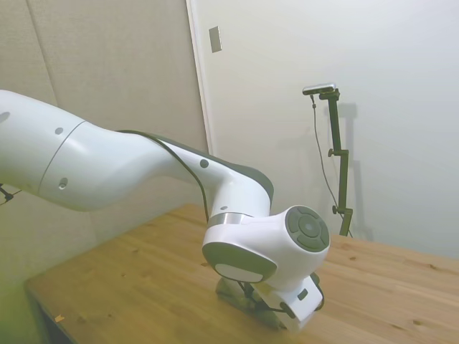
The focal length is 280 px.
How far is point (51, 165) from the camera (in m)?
0.306
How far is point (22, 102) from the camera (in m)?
0.313
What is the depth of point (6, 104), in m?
0.301
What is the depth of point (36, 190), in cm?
31.8
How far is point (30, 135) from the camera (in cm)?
29.8
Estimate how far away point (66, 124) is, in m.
0.321
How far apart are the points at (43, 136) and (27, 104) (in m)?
0.047
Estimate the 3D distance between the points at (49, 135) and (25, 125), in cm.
2.4
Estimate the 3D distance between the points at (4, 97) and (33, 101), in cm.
2.6
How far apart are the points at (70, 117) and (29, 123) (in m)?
0.043
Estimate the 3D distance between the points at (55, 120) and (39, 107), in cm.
2.5
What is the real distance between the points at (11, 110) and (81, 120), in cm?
6.8
